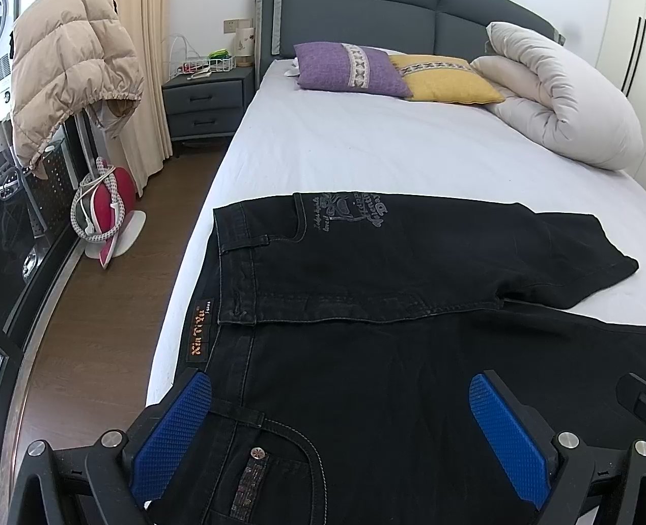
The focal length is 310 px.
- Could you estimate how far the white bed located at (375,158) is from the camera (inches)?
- 27.1 in
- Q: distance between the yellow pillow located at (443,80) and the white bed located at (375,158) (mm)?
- 824 mm
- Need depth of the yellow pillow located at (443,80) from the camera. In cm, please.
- 114.6 cm
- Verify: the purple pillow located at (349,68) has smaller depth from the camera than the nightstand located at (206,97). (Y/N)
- Y
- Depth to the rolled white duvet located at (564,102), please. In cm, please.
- 81.6 cm
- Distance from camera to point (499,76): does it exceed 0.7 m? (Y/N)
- Y
